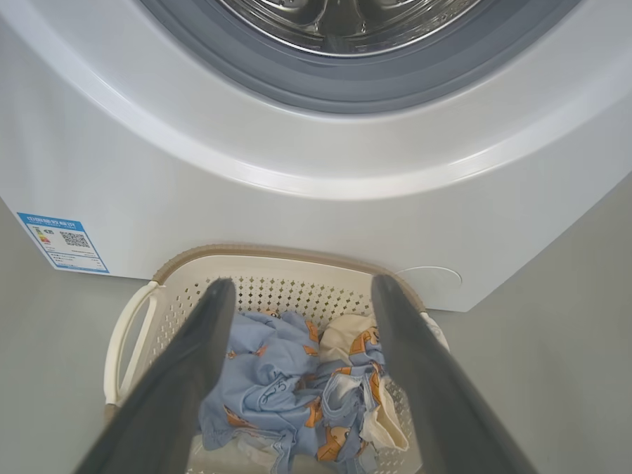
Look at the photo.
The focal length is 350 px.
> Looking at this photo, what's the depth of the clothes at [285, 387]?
12.9 in.
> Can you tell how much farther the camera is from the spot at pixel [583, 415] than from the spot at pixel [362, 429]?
6.1 in.
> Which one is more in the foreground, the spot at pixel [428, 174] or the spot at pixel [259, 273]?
The spot at pixel [428, 174].
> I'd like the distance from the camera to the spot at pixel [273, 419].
12.6 in.
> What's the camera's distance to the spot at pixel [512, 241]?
15.3 in.
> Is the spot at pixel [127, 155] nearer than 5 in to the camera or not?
No.
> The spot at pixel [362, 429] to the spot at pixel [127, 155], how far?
12.7 in.
